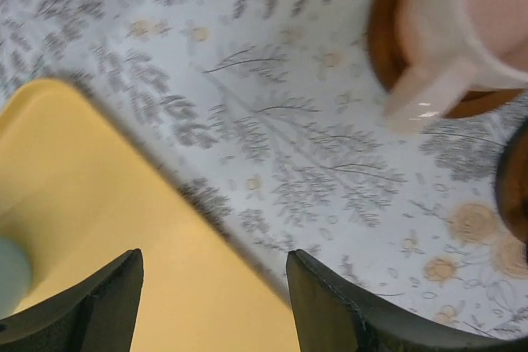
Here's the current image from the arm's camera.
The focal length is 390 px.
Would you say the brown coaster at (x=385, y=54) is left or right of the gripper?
right
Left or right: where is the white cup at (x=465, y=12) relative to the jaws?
right
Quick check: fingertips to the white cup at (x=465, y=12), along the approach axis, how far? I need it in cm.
7.5
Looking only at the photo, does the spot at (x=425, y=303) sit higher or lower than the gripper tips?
lower
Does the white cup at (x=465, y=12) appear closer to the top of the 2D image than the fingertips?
yes
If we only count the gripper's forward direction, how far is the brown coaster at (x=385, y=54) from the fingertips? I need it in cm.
14.1
